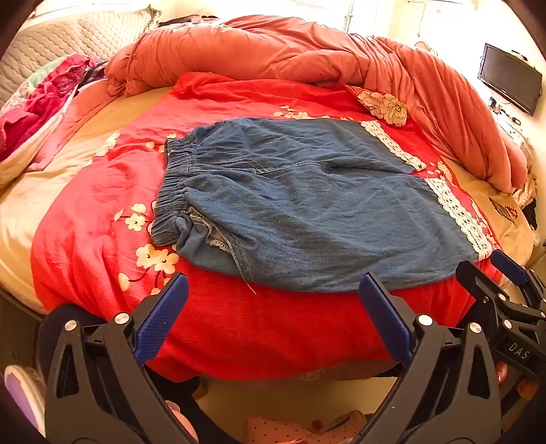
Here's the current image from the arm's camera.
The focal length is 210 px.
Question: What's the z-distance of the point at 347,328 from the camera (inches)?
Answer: 6.9 in

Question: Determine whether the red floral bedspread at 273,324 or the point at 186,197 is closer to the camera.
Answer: The red floral bedspread at 273,324

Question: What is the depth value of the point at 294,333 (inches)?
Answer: 6.7 in

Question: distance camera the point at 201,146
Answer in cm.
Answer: 30.5 cm

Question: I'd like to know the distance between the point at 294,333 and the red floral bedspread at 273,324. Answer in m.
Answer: 0.022 m

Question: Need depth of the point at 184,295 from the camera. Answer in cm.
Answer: 10.1 cm

